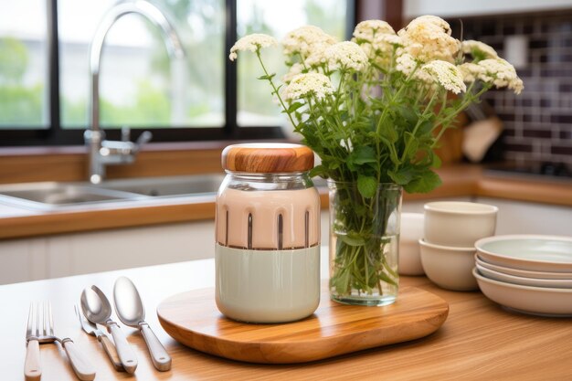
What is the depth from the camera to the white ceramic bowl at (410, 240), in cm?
145.4
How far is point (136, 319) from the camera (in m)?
1.121
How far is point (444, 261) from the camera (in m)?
1.346
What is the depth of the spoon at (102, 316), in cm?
112.5
